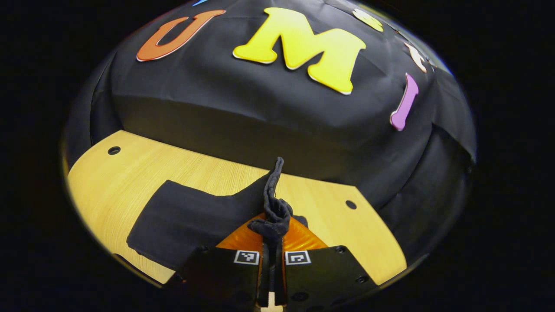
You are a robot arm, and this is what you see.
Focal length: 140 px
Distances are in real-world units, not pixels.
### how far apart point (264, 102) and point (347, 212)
49.1 cm.

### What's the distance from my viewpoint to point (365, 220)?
39.8 cm.

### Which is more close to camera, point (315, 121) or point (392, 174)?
Point (315, 121).

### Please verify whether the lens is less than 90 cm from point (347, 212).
Yes.

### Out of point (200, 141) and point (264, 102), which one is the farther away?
Point (200, 141).

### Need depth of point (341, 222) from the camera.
36.6 cm.

